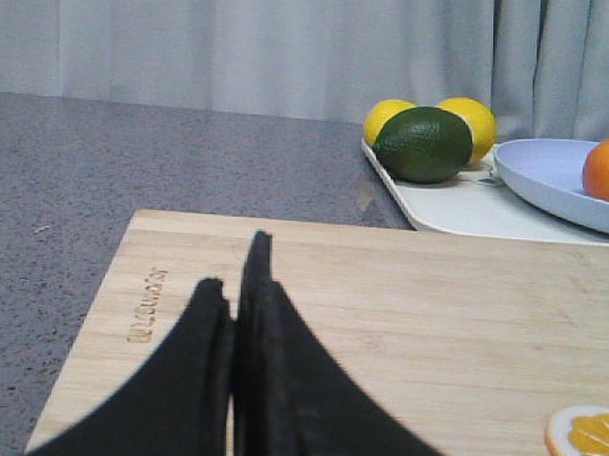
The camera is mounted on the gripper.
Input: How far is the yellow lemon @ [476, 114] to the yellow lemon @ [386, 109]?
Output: 3.3 inches
